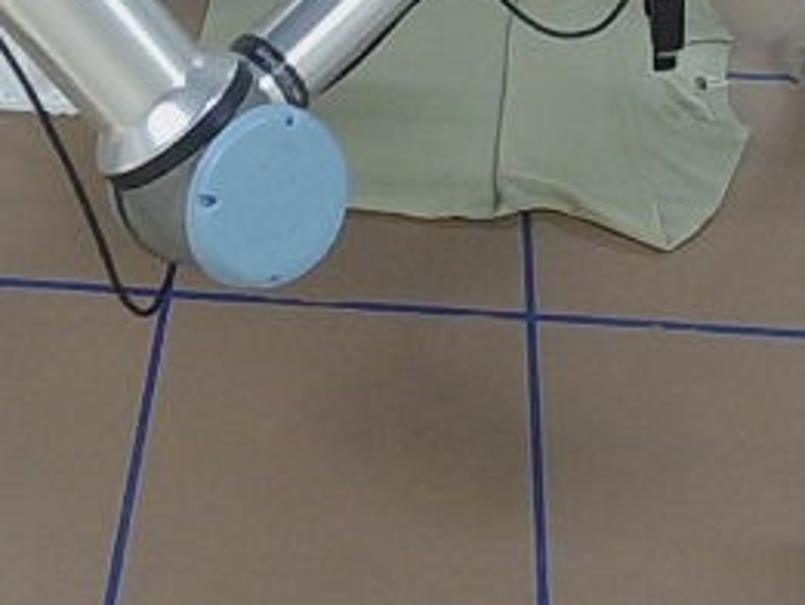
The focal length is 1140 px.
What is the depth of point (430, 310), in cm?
123.9
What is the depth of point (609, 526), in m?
1.095
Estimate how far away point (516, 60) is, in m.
1.453
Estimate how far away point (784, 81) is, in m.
1.443
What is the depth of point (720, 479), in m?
1.123
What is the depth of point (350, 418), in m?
1.161
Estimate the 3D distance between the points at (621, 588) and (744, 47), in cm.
79.1
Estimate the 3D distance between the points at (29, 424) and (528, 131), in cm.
68.9
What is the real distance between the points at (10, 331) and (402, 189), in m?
0.476
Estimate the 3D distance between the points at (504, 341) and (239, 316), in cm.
28.6
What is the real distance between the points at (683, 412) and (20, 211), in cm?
76.8
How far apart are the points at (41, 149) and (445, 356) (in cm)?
56.0
